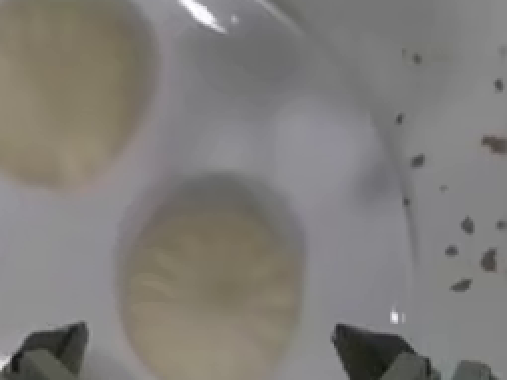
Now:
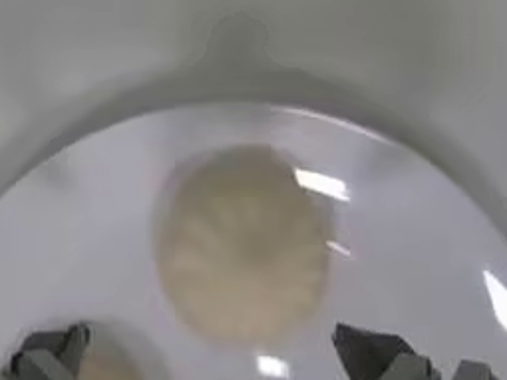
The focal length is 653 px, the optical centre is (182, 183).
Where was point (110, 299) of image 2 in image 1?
out of view
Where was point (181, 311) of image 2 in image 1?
out of view
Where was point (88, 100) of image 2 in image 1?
out of view
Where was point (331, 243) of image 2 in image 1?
[160, 87]
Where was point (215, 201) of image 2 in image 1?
[28, 39]
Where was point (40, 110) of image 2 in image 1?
out of view
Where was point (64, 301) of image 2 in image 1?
out of view
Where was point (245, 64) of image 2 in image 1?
out of view
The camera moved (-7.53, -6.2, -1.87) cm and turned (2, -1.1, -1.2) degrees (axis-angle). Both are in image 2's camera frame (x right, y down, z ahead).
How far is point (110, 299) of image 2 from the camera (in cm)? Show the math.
Match in image 1: out of view, so can't triangulate
Estimated depth: about 30.5 cm
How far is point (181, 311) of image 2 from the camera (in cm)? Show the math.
Match in image 1: out of view, so can't triangulate
Estimated depth: about 30.7 cm
